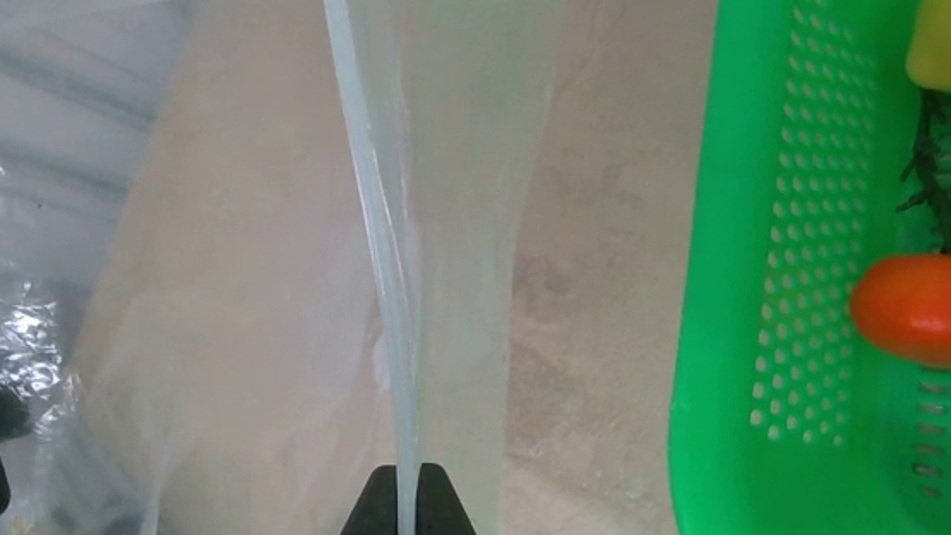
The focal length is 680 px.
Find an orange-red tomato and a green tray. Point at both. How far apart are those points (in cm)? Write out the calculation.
Orange-red tomato: pixel (900, 304), depth ≈ 20.0 cm
Green tray: pixel (811, 467), depth ≈ 19.9 cm
Difference across the image ≈ 5.5 cm
Depth difference = 20.0 - 19.9 = 0.1 cm
Distance = √(difference across the image² + depth difference²) = √(5.5² + 0.1²) = 5.5 cm
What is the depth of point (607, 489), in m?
0.28
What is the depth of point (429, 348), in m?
0.34
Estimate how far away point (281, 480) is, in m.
0.40
